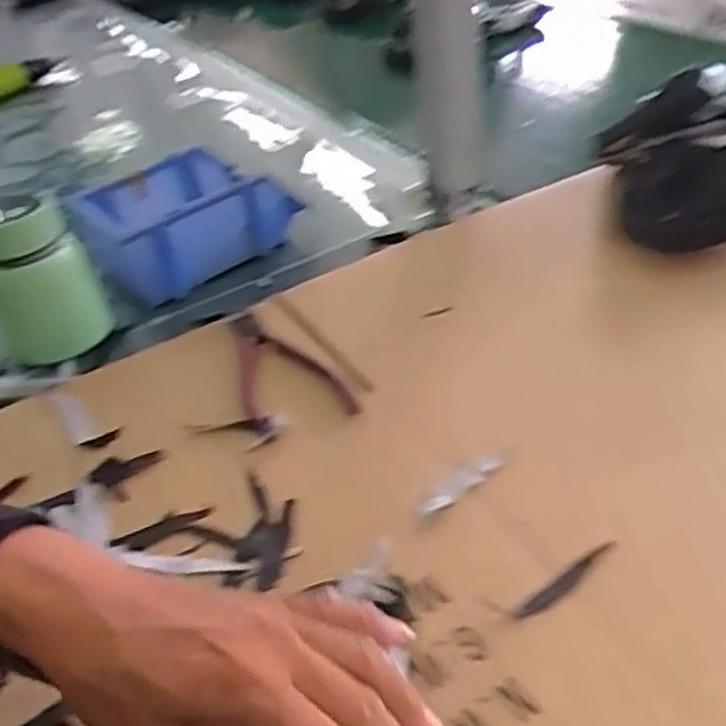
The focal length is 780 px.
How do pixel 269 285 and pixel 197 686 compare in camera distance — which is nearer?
pixel 197 686

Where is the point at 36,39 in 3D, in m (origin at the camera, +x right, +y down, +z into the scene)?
(-0.742, -0.735, 1.768)

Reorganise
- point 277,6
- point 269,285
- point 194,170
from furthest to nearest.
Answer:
point 277,6 > point 194,170 > point 269,285

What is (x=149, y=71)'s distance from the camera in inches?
46.67

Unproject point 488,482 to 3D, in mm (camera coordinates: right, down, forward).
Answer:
(73, 69, 450)

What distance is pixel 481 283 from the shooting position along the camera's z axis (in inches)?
23.08

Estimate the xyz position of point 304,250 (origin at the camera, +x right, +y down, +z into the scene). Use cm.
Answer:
(-5.4, -10.3, 71.3)

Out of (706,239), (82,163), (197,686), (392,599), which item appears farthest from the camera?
(82,163)

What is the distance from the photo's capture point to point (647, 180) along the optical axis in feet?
2.12

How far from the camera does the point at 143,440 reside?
19.89 inches

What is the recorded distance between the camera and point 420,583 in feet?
1.33

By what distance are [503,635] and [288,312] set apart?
1.059ft

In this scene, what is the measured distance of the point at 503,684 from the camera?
0.35 m

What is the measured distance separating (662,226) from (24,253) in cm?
48.0

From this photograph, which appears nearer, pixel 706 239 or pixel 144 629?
pixel 144 629

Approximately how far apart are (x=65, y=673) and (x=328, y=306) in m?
0.38

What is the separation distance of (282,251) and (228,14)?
115.6cm

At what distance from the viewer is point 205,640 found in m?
0.27

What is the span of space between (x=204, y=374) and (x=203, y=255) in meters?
0.17

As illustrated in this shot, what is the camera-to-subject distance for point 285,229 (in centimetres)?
71.4

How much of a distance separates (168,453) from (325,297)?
0.19 m

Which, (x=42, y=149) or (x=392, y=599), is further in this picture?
(x=42, y=149)

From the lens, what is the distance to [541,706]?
0.35 m
